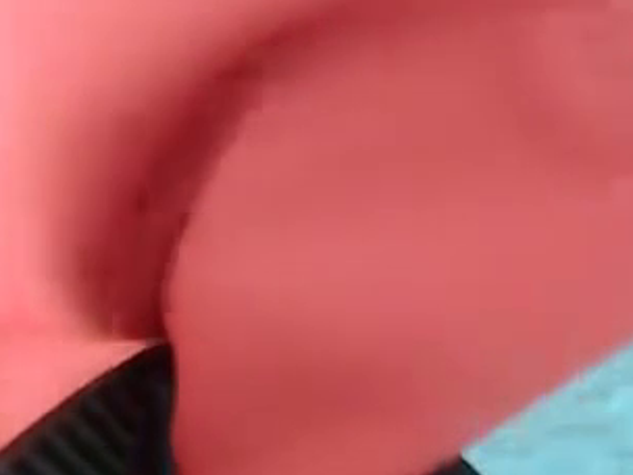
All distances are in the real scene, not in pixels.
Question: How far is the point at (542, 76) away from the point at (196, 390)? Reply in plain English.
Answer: Just about 0.058 metres.

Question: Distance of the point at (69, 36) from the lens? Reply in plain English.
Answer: The point at (69, 36) sits about 0.110 metres away.

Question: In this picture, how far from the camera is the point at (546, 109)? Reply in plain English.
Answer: Roughly 0.110 metres from the viewpoint.

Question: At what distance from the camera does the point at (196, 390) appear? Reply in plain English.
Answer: Depth: 0.122 metres.

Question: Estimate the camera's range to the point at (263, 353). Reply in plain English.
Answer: Maybe 0.121 metres.

